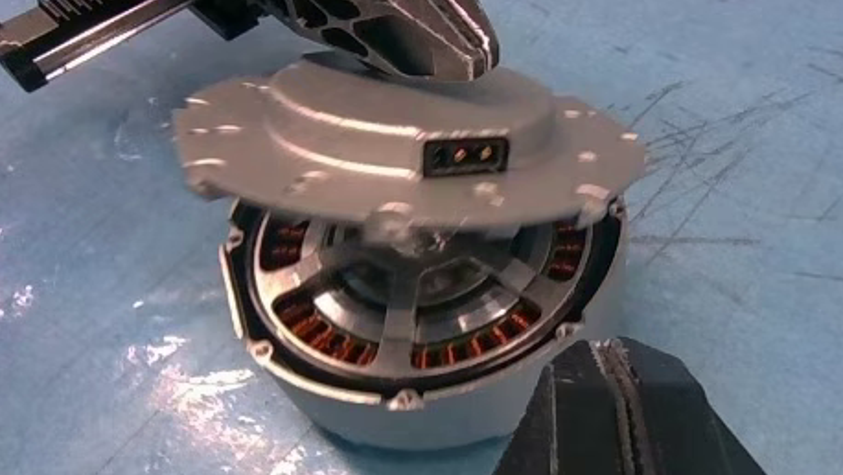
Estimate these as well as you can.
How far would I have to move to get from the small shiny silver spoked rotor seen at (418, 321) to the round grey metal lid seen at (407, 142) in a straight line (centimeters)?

4.4 cm

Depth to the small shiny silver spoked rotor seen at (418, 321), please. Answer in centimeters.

15.5 cm

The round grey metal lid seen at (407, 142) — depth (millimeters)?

126 mm

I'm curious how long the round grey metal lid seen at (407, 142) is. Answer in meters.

0.082 m

